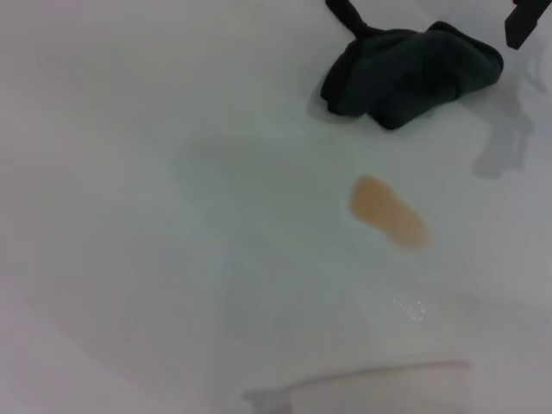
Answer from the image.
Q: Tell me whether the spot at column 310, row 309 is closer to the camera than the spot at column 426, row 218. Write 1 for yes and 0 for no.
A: 1
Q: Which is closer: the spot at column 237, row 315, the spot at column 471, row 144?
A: The spot at column 237, row 315
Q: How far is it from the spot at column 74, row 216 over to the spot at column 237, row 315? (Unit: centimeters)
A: About 9.3 cm
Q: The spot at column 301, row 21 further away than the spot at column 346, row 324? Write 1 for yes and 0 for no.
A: 1
